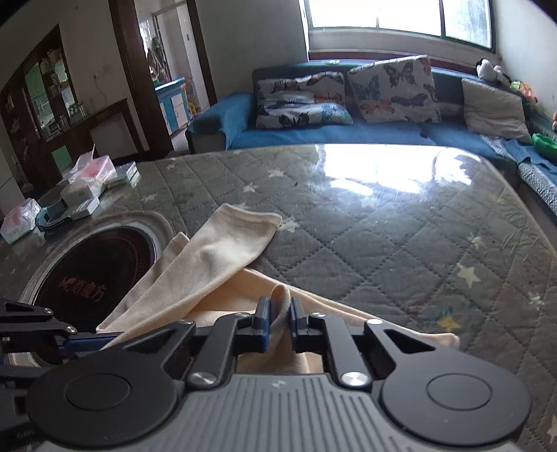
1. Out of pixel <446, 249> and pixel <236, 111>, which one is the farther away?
Pixel <236, 111>, I'd say.
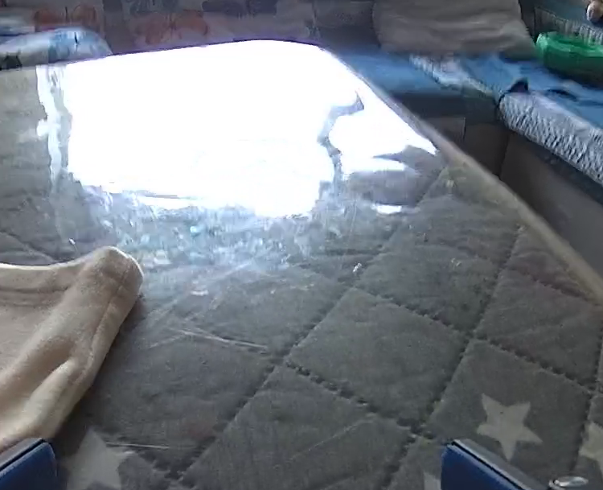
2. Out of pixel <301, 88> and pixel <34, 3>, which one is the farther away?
Pixel <34, 3>, I'd say.
